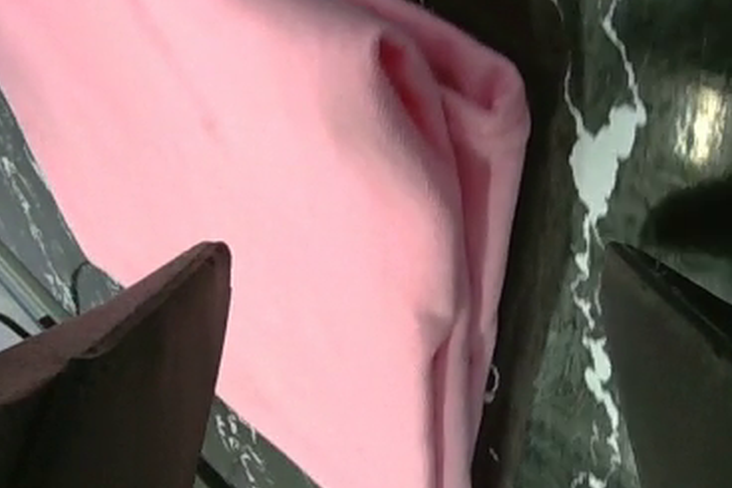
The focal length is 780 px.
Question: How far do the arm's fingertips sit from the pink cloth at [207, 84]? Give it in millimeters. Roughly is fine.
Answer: 84 millimetres

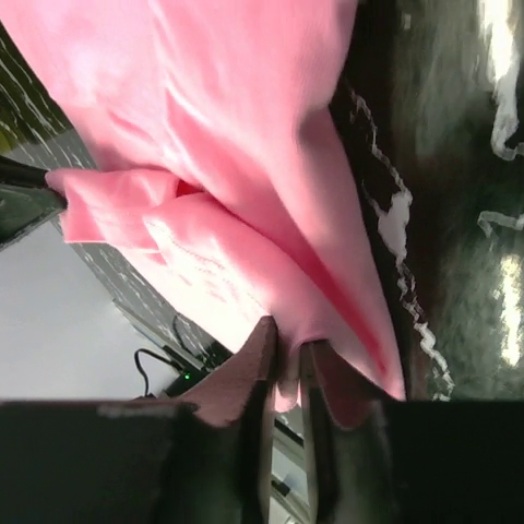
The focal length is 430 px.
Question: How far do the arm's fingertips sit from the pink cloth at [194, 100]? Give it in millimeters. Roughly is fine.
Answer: 78 millimetres

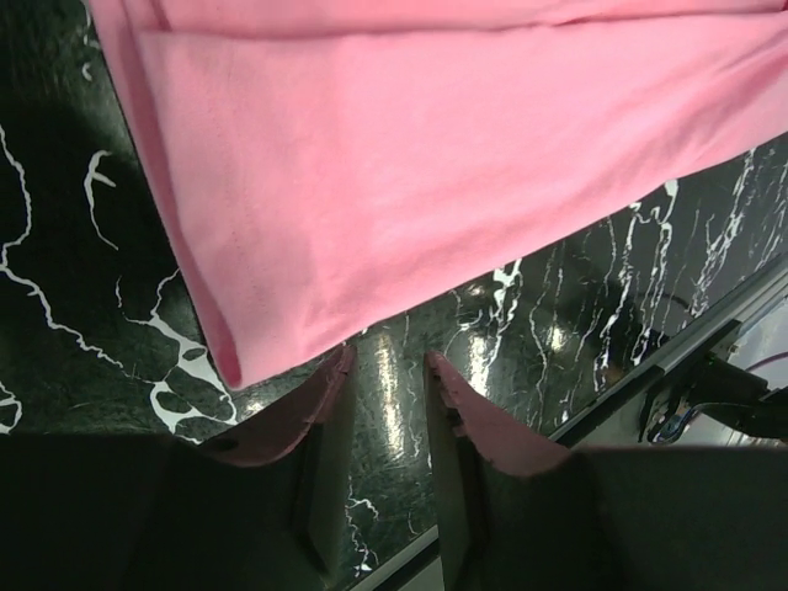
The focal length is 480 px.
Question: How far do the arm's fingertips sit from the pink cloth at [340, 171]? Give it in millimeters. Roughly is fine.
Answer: 68 millimetres

